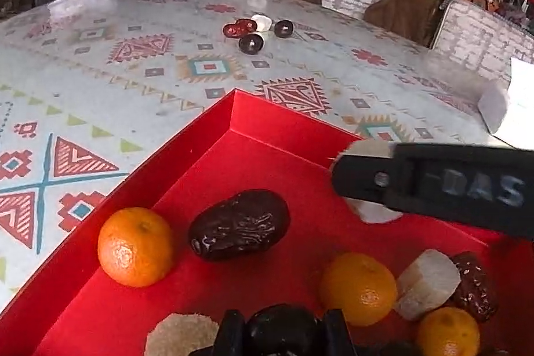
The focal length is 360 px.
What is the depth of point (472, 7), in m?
0.68
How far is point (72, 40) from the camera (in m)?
0.33
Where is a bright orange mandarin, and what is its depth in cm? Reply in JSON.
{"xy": [135, 247], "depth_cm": 14.0}
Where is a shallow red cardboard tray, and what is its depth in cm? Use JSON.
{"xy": [193, 160], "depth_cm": 22.1}
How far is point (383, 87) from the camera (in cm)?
38.7
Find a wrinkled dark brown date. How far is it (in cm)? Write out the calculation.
Position in the image: (240, 224)
Edge pixels: (192, 250), (287, 204)
Size in the image = sqrt((287 - 192)^2 + (250 - 204)^2) = 106 px
True size ≈ 5.2 cm
Depth = focal length * true size / size in the image = 360 * 5.2 / 106 = 17.7 cm
